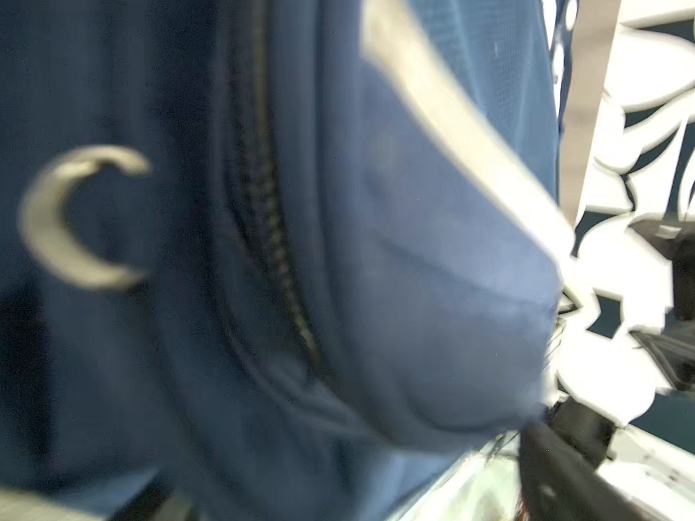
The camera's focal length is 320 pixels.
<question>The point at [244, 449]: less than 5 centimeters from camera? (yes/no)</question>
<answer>No.</answer>
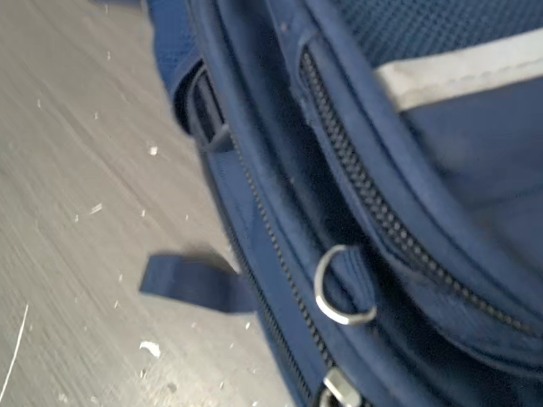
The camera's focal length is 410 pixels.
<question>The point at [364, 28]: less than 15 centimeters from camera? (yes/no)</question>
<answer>Yes.</answer>
